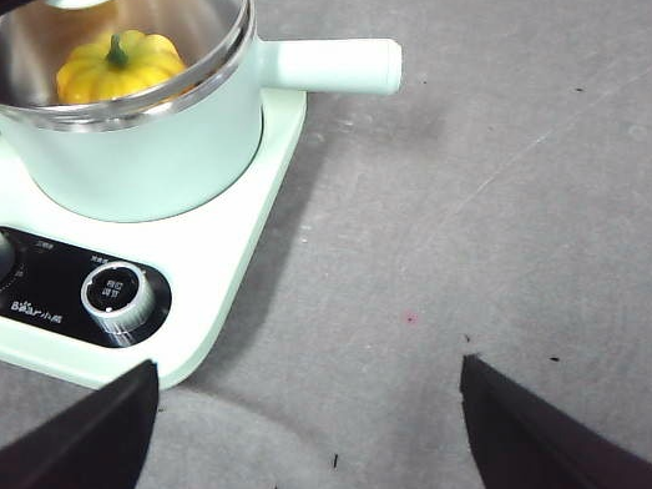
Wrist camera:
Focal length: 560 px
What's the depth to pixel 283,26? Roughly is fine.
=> Maybe 51 cm.
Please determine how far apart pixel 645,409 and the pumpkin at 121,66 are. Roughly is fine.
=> That's roughly 37 cm.
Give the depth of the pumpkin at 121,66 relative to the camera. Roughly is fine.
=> Somewhere near 33 cm.
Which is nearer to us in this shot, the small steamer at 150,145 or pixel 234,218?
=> The small steamer at 150,145, I think.
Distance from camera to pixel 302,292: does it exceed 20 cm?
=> yes
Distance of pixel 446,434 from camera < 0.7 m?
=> yes
